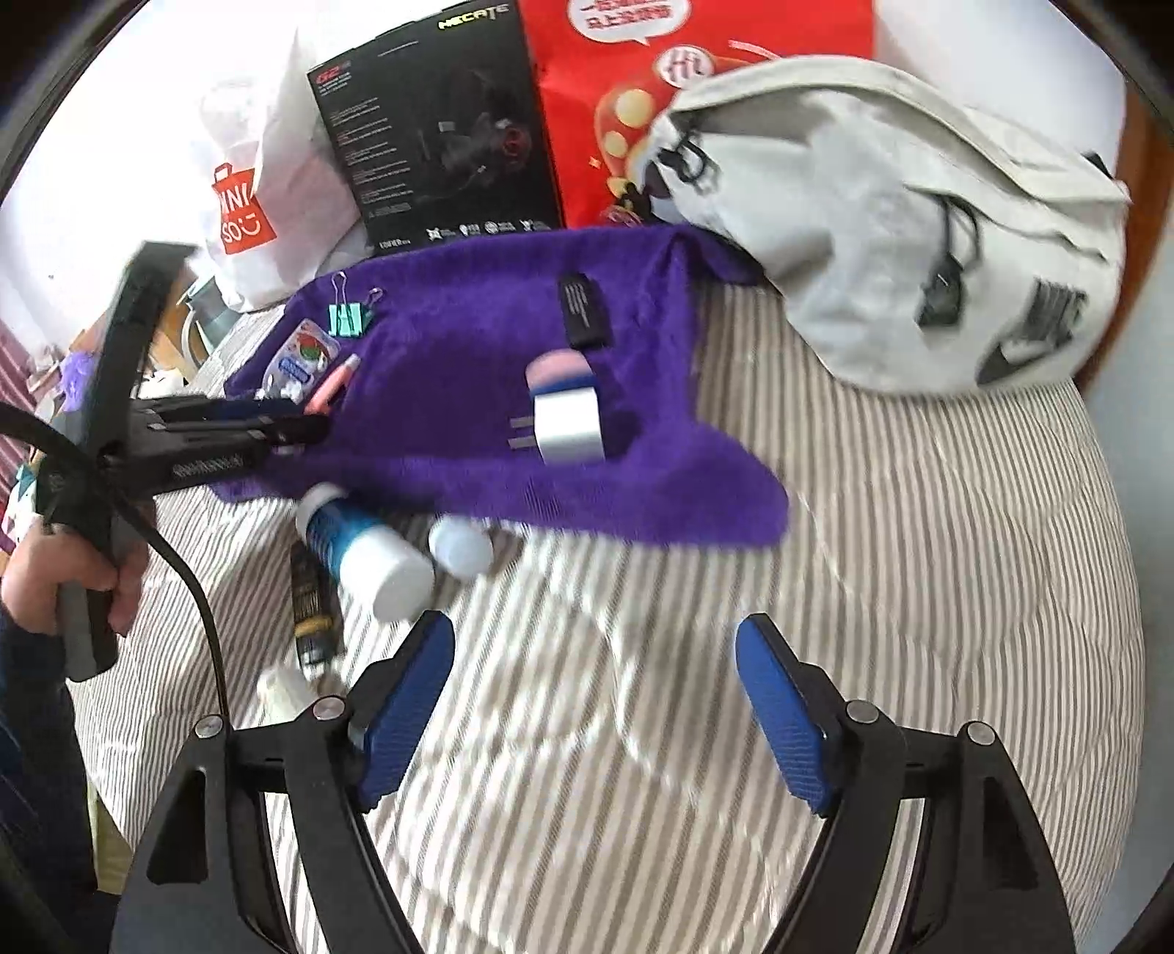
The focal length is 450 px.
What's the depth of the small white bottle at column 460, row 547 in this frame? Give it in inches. 7.1 inches.
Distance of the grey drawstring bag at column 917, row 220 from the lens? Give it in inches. 5.1 inches.
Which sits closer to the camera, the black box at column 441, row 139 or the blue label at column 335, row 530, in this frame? The blue label.
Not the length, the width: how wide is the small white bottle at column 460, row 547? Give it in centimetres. 3.1 centimetres.
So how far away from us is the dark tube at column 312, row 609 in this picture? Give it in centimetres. 18.6 centimetres.
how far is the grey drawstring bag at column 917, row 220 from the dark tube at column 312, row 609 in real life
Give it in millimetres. 334 millimetres.
